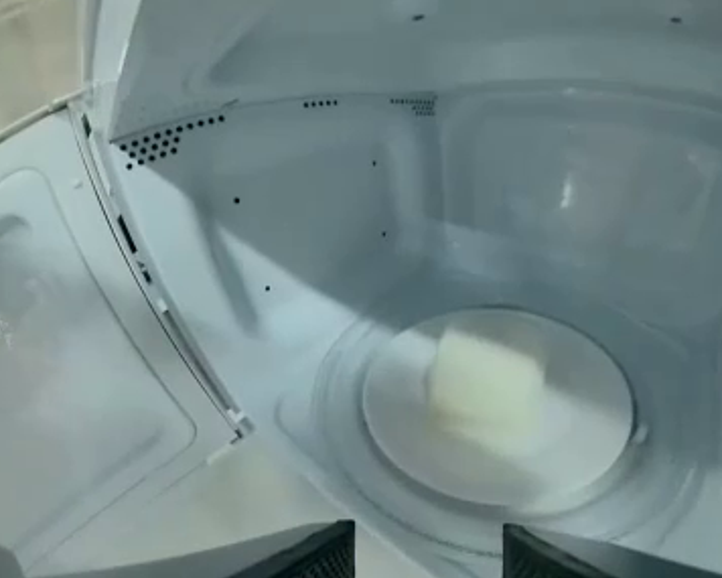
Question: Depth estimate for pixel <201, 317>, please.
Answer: That's 7.9 inches.

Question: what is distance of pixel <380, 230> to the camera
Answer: 11.6 inches from the camera.

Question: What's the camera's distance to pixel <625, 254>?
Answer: Depth: 7.5 inches.

